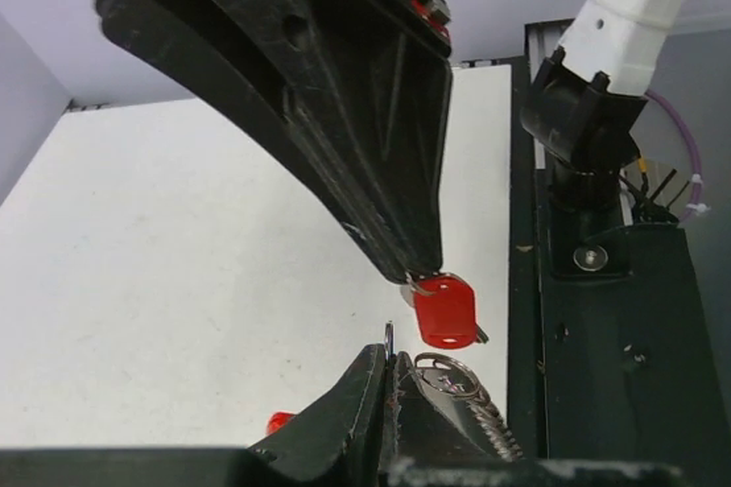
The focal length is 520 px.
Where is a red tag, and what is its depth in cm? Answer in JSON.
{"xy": [446, 312], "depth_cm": 18.3}
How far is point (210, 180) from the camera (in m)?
0.665
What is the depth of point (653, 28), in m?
0.366
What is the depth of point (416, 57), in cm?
17.5
